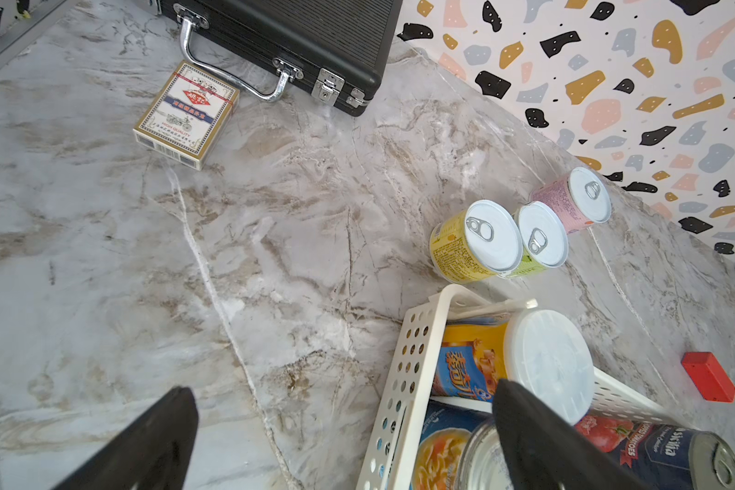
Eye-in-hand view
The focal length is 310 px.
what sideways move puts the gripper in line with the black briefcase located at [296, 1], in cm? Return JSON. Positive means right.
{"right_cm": -5.0}

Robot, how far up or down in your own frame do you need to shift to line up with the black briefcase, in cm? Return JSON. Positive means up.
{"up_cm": 13.7}

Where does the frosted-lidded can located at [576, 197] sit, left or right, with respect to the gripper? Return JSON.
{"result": "right"}

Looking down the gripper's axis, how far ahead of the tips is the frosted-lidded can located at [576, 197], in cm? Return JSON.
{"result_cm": 30.8}

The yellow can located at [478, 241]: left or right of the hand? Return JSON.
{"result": "right"}

